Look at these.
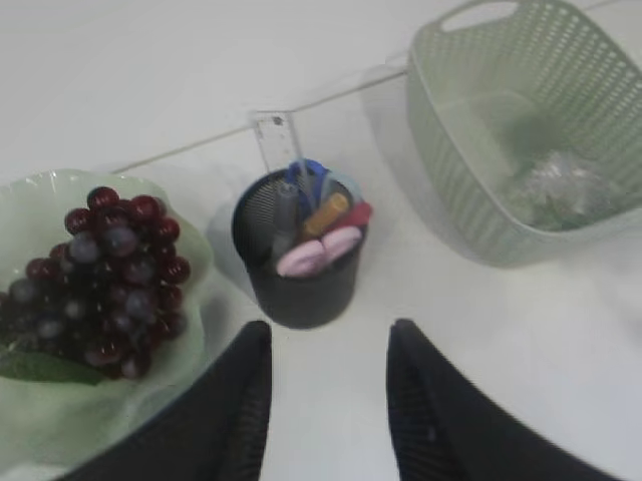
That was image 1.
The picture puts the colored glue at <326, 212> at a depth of 28.5 centimeters.
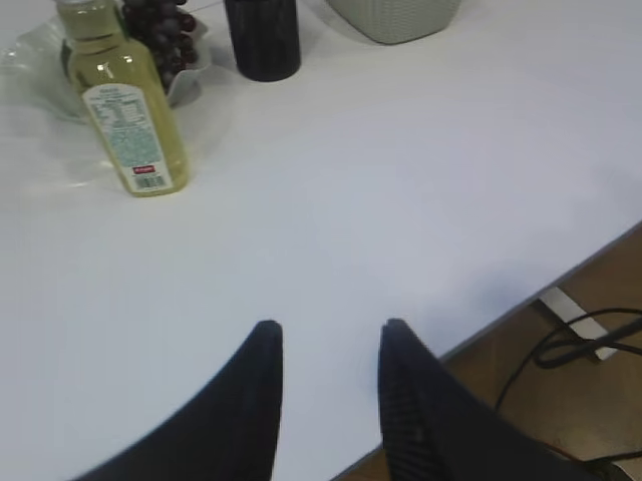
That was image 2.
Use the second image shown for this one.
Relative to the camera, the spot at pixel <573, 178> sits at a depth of 47.8 centimeters.
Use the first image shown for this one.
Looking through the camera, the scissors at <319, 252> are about 26.9 centimeters away.
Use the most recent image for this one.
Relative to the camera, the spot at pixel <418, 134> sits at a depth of 52.3 centimeters.
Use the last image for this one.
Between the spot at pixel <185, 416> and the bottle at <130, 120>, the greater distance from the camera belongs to the bottle at <130, 120>.
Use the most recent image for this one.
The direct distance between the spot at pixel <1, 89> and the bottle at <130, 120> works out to 26.6 centimeters.
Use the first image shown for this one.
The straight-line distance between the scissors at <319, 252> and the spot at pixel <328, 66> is 29.1 centimeters.
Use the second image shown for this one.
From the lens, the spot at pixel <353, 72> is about 59.8 centimeters away.
